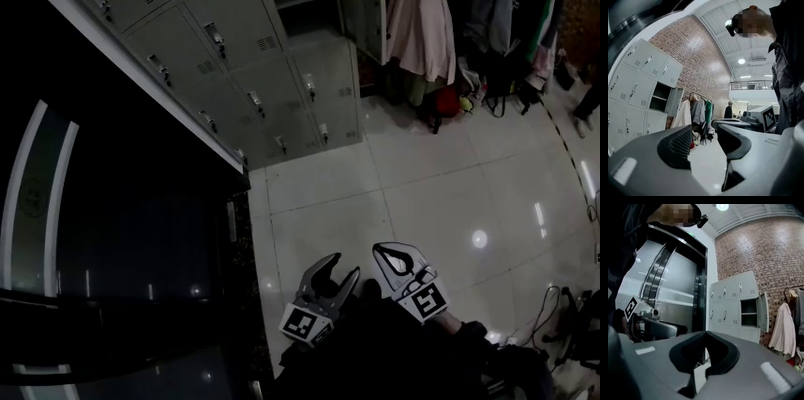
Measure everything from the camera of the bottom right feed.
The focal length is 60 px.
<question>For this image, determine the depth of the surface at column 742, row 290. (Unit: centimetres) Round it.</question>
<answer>I'd estimate 85 cm.</answer>
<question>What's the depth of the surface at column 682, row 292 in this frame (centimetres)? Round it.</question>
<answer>Looks like 109 cm.</answer>
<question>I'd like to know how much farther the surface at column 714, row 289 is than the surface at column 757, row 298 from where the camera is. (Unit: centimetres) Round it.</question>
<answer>Estimated 61 cm.</answer>
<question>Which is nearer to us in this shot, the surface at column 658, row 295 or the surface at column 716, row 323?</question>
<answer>That would be the surface at column 658, row 295.</answer>
